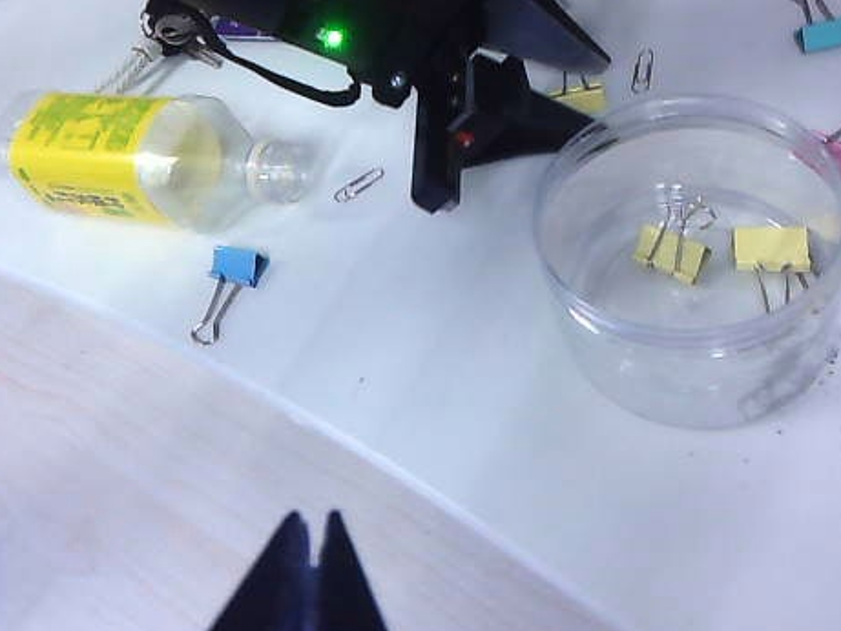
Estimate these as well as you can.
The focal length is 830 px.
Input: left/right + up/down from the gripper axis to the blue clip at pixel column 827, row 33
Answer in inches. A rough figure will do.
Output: You'd move 7 in right and 2 in down.
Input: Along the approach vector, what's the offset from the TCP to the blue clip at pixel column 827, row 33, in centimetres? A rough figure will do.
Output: The blue clip at pixel column 827, row 33: 29 cm.
